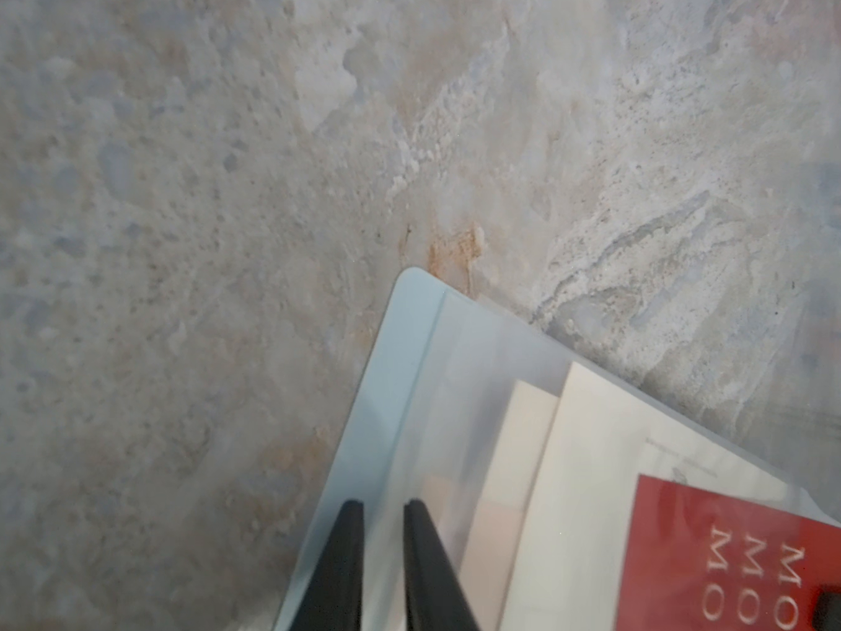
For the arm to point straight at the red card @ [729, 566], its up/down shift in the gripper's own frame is 2.7 inches down.
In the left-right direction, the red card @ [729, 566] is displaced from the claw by 5.0 inches to the right.
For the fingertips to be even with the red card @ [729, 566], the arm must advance 1.2 inches.
